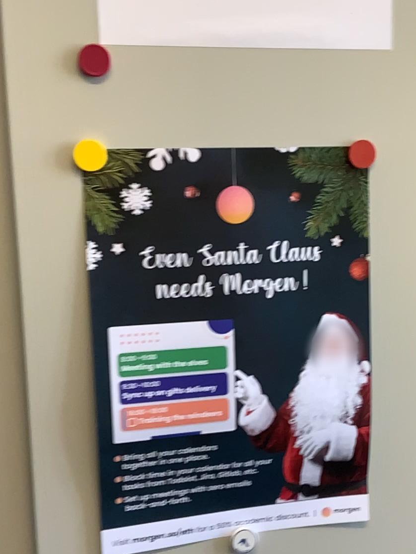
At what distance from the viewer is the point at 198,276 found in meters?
0.81

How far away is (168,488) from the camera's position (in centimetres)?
84

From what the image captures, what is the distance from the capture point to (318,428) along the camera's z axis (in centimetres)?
85

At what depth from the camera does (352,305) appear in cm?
85

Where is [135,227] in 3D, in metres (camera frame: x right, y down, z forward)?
(-0.07, -0.05, 0.80)

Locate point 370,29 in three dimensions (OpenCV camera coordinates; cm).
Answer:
(17, -25, 81)

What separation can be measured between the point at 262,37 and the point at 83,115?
0.19m

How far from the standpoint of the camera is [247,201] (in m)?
0.81

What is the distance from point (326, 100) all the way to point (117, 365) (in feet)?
1.13

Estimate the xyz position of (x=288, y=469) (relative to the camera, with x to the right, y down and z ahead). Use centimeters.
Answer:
(9, 21, 86)

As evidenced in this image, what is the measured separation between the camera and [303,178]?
82 centimetres

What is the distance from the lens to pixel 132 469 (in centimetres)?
83

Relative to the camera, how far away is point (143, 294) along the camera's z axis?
0.80 meters

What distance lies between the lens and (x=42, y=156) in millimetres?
771
